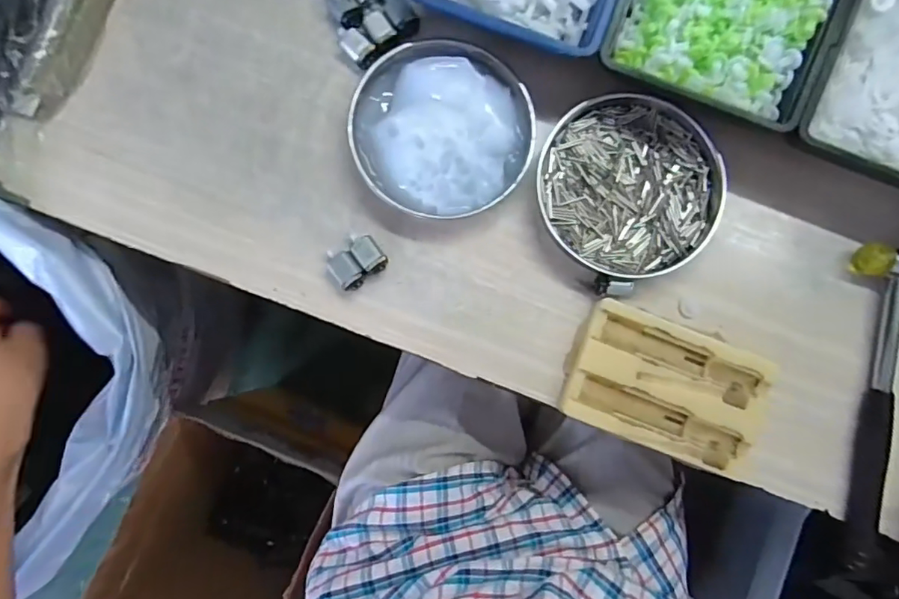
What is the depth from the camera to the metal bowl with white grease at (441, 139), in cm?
37.6
